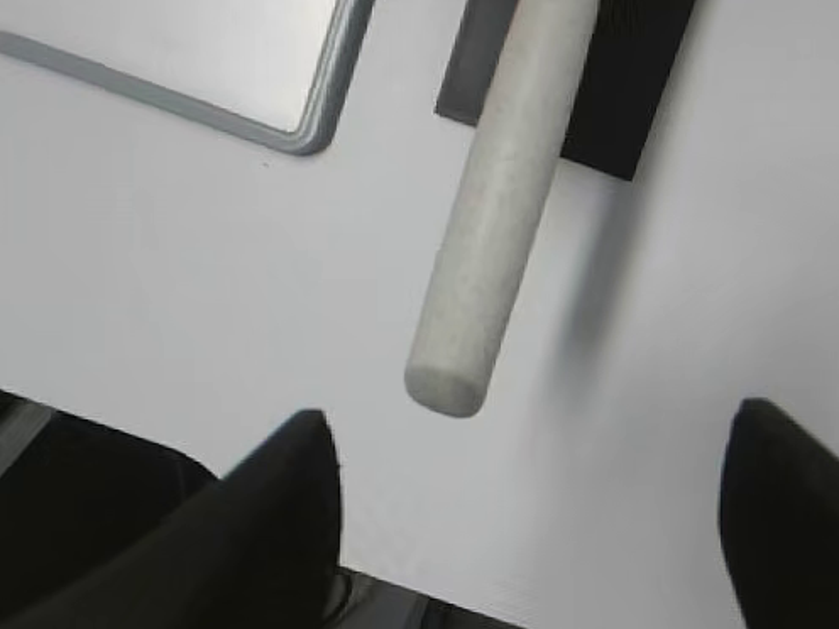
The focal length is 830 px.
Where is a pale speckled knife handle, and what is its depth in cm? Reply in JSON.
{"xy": [501, 196], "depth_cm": 16.6}
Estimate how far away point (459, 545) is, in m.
0.34
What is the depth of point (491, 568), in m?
0.34
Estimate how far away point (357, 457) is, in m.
0.33
